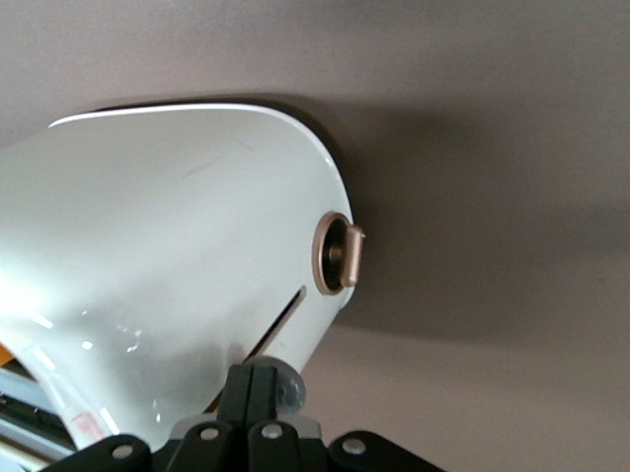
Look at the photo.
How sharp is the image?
Slightly soft and grainy.
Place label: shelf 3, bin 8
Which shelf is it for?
It is for shelf 3.
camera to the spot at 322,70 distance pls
About 233 mm
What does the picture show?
A black gripper is next to a glossy white appliance with a copper-colored knob and a narrow slot, on a plain brownish surface.
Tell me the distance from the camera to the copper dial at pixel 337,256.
About 230 mm
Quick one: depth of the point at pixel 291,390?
About 159 mm
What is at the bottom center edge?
It is a black robot gripper with round metal fasteners.
